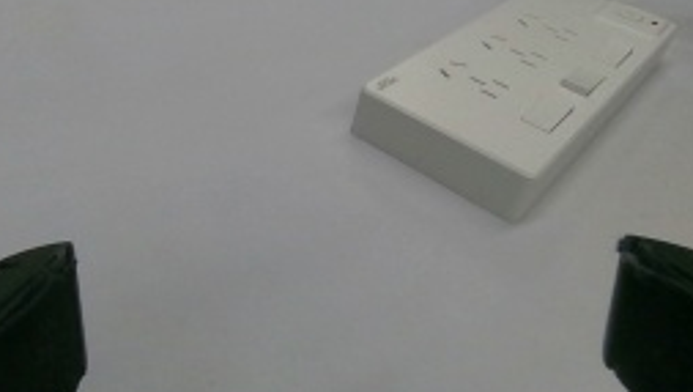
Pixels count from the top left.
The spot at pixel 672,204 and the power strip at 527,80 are 9 centimeters apart.
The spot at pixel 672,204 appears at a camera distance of 28 centimeters.
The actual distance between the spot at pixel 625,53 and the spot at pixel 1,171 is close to 32 centimeters.
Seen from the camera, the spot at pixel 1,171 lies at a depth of 23 centimeters.
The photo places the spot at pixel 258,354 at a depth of 18 centimeters.
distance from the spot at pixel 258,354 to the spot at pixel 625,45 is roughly 28 centimeters
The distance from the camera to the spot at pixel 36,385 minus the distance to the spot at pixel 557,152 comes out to -19 centimeters.
